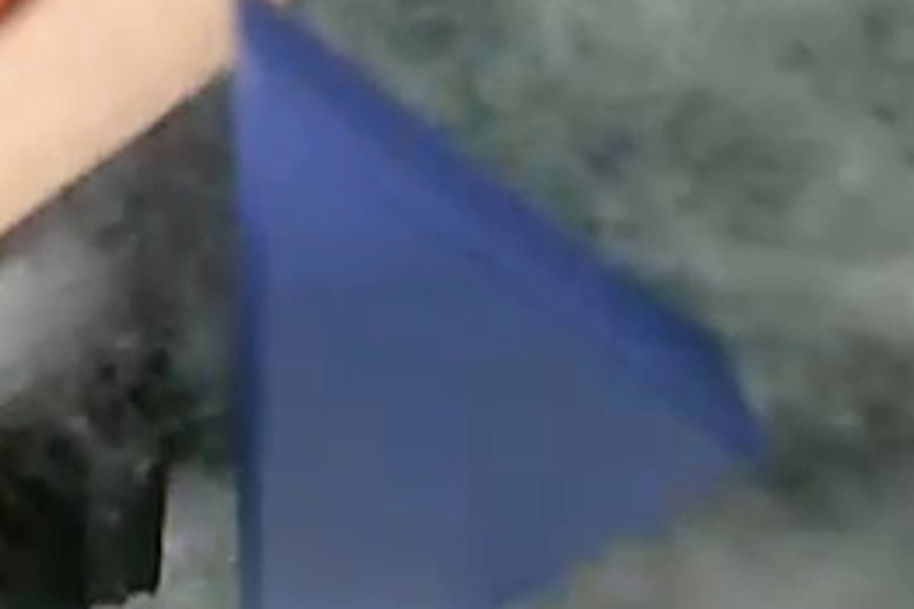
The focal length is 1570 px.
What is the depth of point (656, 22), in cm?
9.6
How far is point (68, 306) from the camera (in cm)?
10.9
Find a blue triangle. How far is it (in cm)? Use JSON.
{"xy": [446, 351], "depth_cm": 9.3}
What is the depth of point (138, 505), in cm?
11.2
